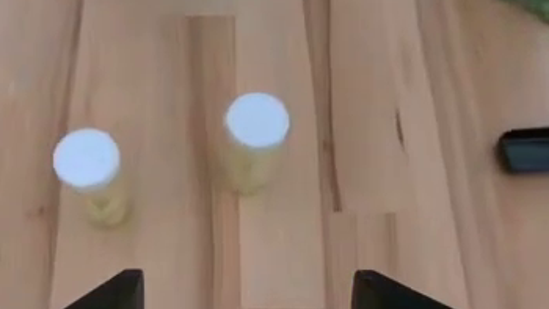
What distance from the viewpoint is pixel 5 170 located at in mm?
254

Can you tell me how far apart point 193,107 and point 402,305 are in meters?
0.216

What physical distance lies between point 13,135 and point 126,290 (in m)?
0.213

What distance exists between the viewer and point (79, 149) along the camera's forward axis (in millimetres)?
200

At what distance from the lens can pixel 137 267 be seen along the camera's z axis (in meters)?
0.242

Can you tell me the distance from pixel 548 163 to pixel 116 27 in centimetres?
25.3

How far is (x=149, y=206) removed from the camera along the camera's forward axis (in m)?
0.257

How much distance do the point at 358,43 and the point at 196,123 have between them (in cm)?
11.1

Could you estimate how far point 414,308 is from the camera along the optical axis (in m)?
0.087

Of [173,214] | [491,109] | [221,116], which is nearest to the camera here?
[173,214]

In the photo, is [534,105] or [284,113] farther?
[534,105]

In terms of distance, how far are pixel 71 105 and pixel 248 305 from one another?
0.482 feet

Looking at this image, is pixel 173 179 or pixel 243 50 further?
pixel 243 50

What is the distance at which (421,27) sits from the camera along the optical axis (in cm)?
33.2

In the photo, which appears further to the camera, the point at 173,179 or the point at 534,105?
the point at 534,105

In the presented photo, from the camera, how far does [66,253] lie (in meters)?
0.239

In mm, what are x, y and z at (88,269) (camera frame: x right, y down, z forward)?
(-92, 56, 238)

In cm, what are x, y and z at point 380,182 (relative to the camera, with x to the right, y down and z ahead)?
(5.5, 1.6, 28.1)

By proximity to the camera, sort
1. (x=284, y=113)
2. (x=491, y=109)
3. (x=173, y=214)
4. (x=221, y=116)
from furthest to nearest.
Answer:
(x=491, y=109)
(x=221, y=116)
(x=173, y=214)
(x=284, y=113)

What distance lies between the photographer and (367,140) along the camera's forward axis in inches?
11.47

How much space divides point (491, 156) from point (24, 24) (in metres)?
0.280

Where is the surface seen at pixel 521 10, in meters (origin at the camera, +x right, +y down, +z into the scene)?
(0.153, -0.089, 0.348)

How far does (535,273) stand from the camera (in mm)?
270
